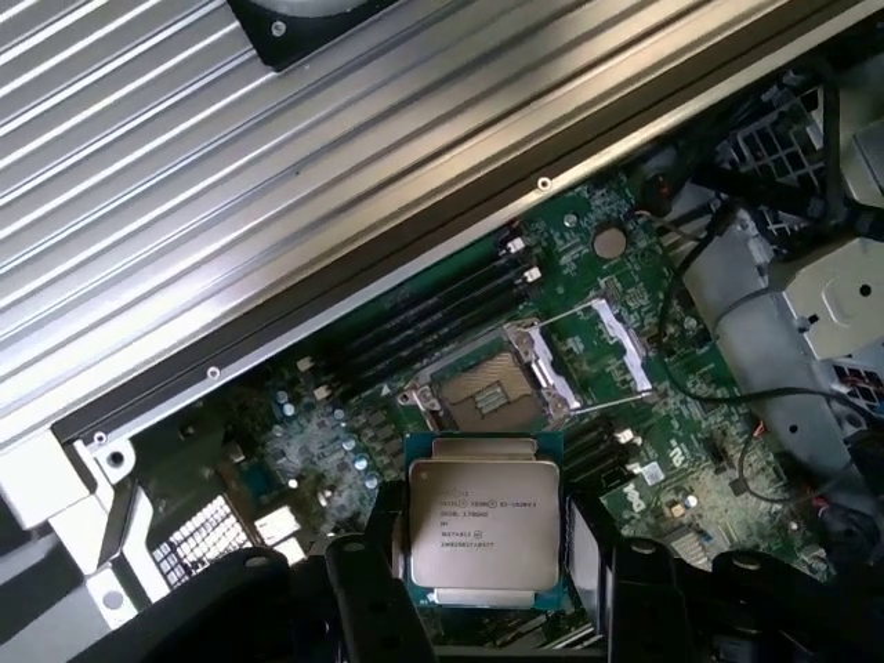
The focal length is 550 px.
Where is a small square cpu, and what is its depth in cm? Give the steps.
Pixel: (484, 525)
Edges: (484, 437), (484, 605)
Span in the image = 605 - 437 = 168 px
Physical span ≈ 4.3 cm
Depth = focal length · physical span / span in the image = 550 · 4.3 / 168 = 14.1 cm
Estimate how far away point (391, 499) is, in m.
0.135
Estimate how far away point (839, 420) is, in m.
0.362
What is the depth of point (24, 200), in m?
0.368
